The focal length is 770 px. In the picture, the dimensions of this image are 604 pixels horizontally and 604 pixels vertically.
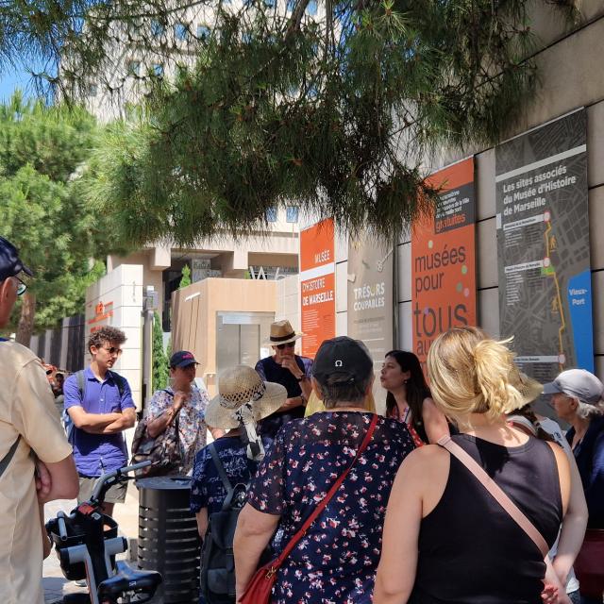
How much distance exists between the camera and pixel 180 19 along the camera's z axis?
4.63 meters

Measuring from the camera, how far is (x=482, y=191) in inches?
239

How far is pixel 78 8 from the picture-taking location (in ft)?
13.4

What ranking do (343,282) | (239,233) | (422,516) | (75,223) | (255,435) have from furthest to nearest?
(75,223) > (343,282) > (239,233) > (255,435) > (422,516)

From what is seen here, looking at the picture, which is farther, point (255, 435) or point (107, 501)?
point (107, 501)

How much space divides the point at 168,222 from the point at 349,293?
3612mm

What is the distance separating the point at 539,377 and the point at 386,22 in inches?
107

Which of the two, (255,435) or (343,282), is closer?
(255,435)

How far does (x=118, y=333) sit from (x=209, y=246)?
94cm

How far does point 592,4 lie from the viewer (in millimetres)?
4914

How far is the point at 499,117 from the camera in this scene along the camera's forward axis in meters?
5.54

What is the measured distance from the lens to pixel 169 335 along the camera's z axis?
37.3 meters

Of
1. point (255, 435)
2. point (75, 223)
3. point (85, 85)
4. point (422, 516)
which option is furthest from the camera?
point (75, 223)

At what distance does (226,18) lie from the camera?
14.5 feet

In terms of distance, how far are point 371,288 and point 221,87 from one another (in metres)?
3.97

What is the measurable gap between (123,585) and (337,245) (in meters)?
6.17

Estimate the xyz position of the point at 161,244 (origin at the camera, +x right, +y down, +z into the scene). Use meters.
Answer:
(-1.00, -0.41, 5.54)

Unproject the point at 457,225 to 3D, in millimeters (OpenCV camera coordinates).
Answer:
(1273, -630, 6348)

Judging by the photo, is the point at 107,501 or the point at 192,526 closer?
the point at 192,526

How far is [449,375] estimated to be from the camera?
84.1 inches

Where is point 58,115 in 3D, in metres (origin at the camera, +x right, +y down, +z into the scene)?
(-1.47, -1.12, 4.66)

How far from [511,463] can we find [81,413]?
3863 millimetres

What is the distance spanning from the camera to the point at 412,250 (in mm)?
7102
